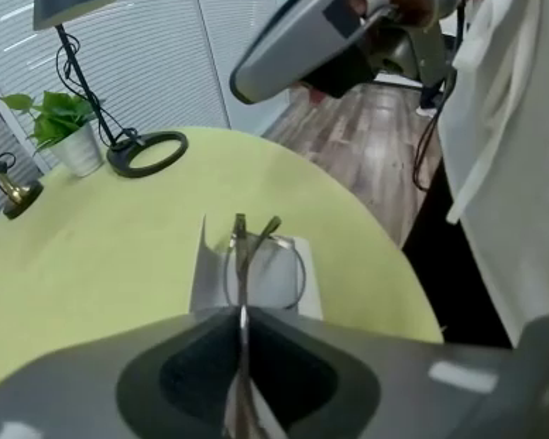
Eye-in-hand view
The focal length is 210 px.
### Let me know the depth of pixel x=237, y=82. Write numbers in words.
ninety-seven millimetres

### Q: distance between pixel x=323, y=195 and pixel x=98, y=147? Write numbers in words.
four hundred sixty-seven millimetres

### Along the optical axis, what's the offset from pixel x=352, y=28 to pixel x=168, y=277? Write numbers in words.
one hundred nine millimetres

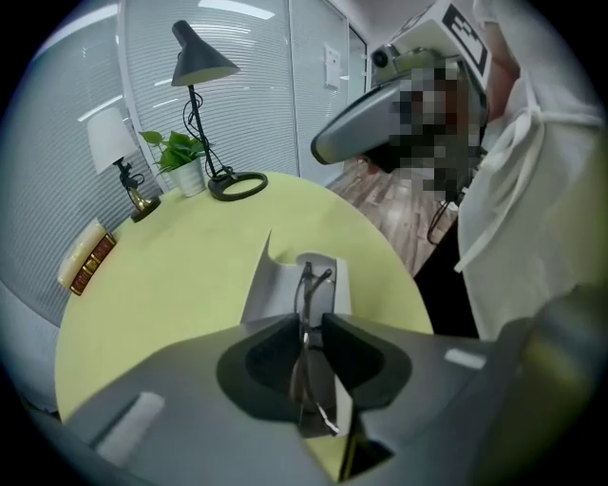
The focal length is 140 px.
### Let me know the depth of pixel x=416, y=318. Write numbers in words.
one hundred twenty-three millimetres

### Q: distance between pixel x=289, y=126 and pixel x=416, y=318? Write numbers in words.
one thousand four hundred millimetres

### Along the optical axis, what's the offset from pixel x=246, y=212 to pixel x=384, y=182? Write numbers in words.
one thousand seven hundred sixty-eight millimetres

